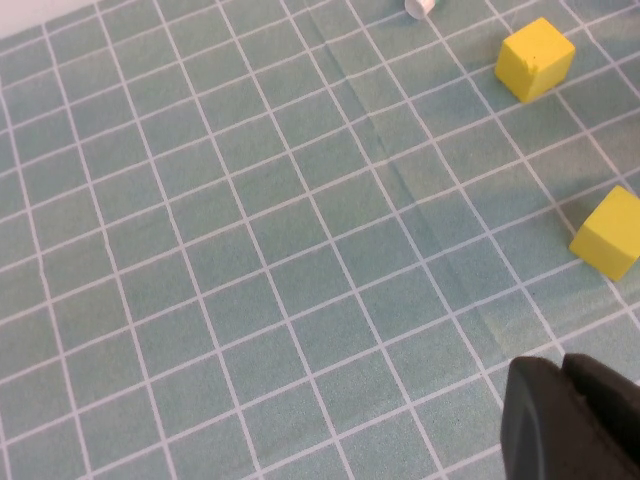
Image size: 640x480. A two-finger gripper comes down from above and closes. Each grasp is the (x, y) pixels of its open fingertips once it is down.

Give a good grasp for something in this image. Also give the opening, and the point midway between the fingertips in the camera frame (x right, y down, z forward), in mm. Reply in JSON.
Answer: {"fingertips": [[486, 99], [571, 39]], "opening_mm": 82, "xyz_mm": [151, -129, 444]}

